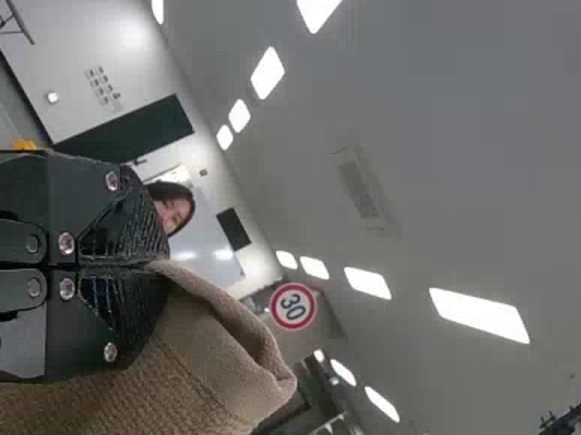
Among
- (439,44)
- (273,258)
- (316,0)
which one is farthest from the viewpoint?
(273,258)

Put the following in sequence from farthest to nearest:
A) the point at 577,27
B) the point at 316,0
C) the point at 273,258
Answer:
the point at 273,258
the point at 316,0
the point at 577,27

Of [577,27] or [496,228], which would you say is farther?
[496,228]

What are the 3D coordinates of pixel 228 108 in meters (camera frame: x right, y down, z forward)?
(-0.712, -1.294, 7.355)

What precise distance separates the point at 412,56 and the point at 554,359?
1949 mm

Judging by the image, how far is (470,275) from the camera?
3835 millimetres

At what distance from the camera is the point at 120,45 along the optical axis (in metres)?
7.535

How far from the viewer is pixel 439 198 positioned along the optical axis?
3783mm

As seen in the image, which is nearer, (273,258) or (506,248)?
(506,248)

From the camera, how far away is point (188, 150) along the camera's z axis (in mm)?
7591

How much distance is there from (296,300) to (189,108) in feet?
10.516

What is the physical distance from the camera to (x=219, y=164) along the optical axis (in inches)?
299.94

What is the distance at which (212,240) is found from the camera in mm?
7483

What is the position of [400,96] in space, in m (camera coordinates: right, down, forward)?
(0.681, -0.746, 3.666)

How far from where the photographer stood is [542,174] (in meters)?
2.679

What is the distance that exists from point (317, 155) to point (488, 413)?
281.4cm

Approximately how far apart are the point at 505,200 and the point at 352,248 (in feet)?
9.987

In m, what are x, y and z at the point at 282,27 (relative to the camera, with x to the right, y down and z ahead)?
(-0.046, -1.558, 5.034)

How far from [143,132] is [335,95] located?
141.81 inches

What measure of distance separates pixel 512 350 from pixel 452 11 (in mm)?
2208

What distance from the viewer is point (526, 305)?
3.328 m

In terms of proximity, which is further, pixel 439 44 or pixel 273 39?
pixel 273 39

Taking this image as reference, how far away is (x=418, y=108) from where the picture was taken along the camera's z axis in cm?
352.7
